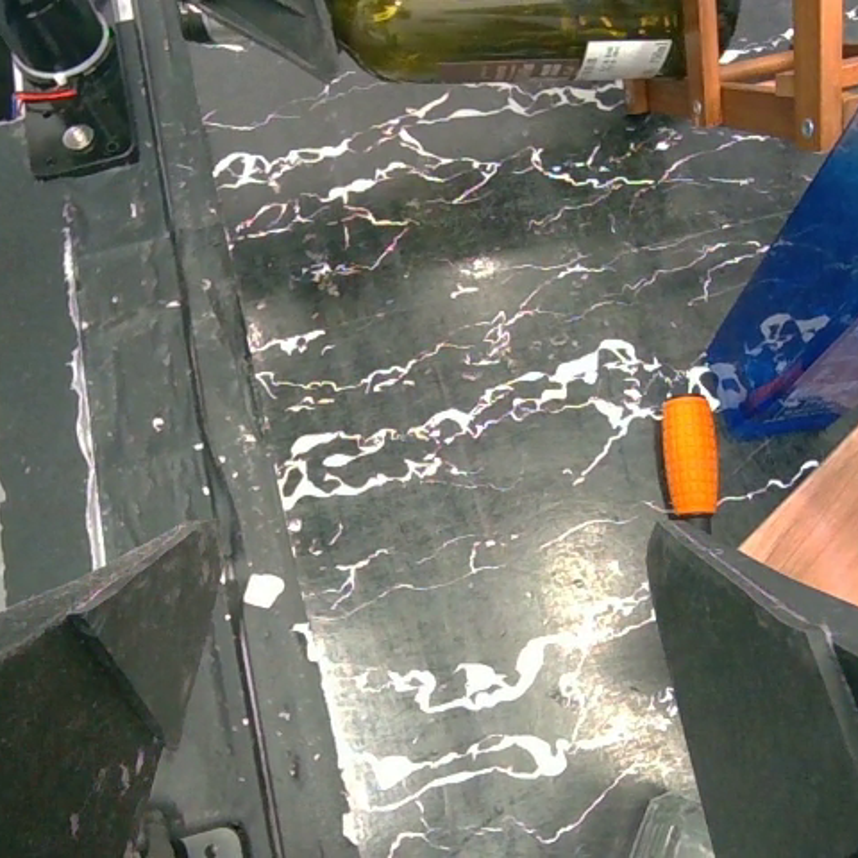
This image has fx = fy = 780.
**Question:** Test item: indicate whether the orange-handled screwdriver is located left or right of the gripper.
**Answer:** Measured against the claw, the orange-handled screwdriver lies right.

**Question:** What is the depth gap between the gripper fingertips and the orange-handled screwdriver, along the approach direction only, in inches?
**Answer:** Depth-wise, along the approach, the orange-handled screwdriver lies in front of the fingers by 6.3 inches.

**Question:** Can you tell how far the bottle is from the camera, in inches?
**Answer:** The bottle lies at roughly 15.6 inches from the camera.

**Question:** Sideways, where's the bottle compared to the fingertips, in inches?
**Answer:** The arm's lateral step to align the jaws with the bottle is 0.3 inches left.

